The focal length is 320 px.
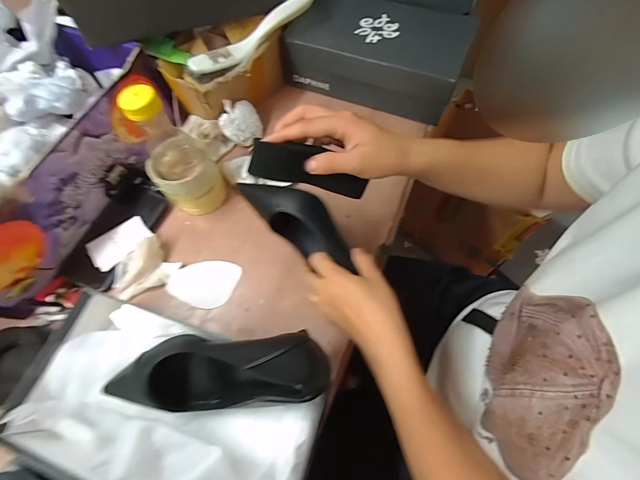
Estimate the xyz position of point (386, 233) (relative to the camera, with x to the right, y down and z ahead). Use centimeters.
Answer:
(9.8, -1.1, 47.7)

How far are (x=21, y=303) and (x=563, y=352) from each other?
59.7 centimetres

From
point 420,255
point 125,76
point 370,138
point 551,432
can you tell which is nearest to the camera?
point 551,432

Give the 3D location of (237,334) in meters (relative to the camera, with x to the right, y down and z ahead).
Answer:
(-0.107, 0.121, 0.413)

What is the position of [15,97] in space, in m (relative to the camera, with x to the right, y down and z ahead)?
(-0.381, -0.178, 0.378)

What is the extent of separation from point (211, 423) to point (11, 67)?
21.33 inches

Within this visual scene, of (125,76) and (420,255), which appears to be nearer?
(125,76)

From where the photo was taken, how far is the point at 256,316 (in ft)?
1.394

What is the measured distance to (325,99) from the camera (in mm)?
615

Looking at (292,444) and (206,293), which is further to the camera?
(206,293)

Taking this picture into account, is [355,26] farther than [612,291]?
Yes

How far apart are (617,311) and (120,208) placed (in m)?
0.609

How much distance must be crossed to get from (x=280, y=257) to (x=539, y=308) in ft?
0.985

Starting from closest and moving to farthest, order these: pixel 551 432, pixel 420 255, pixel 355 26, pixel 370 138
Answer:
pixel 551 432 < pixel 370 138 < pixel 355 26 < pixel 420 255

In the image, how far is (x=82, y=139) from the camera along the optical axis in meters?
0.410

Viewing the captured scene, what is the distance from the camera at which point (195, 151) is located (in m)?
0.464

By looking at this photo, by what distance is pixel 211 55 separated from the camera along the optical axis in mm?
474

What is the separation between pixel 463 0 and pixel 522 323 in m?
0.531

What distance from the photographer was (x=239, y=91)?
52.3 centimetres

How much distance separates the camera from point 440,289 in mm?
503

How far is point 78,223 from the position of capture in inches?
17.97

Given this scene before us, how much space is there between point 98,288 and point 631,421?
54.6cm

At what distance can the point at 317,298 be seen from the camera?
374 mm
